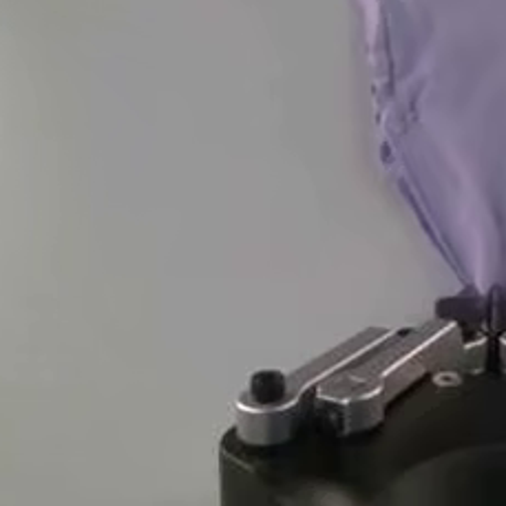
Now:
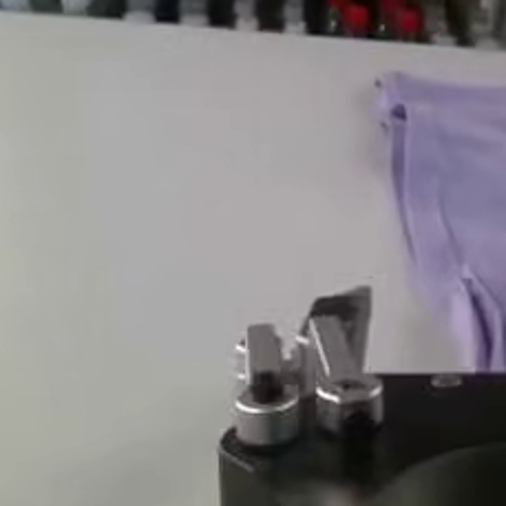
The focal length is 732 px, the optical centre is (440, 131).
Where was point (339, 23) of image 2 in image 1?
out of view
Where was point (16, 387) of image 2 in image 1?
[10, 48]
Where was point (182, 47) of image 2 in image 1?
out of view
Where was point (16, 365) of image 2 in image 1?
[9, 37]
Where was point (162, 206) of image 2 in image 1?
out of view
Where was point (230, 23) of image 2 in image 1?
out of view
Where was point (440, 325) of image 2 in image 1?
[345, 28]
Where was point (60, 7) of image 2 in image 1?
out of view
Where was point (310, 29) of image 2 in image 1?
out of view
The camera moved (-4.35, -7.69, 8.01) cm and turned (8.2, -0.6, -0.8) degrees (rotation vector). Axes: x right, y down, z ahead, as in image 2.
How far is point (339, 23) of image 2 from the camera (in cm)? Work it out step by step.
Match in image 1: out of view, so can't triangulate
Depth by eye ≈ 105.7 cm
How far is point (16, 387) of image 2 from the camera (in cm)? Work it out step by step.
Match in image 1: (10, 48)
Lens distortion: small
Without the rotation = (10, 48) rotated by (-8.2, 0.6, 0.8) degrees = (23, 147)
Disparity in y = 147 - 387 = -240 px
Pixels from centre = 147 - 131 = 16 px
Depth = (focal length · move down - pixels from centre · move ahead) / disparity = (732 · (-7.69) - 16 · 8.01) / (-240) = (-5629.08 - 128.16) / (-240) = -5757.24 / (-240) = 24.0 cm
